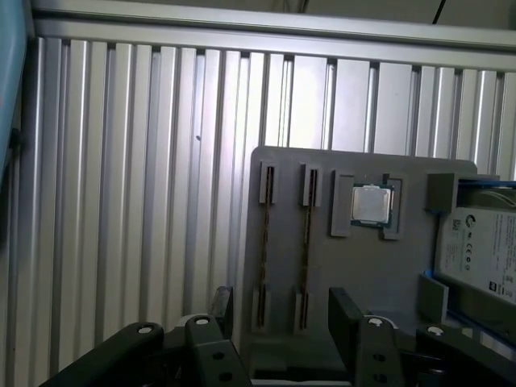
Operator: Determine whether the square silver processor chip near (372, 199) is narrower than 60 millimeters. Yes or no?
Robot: yes
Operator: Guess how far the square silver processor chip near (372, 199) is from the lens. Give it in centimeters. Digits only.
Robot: 27.6
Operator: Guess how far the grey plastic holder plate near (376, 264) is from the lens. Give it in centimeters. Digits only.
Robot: 28.7
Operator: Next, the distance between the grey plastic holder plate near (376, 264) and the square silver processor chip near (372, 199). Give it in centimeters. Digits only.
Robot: 6.0
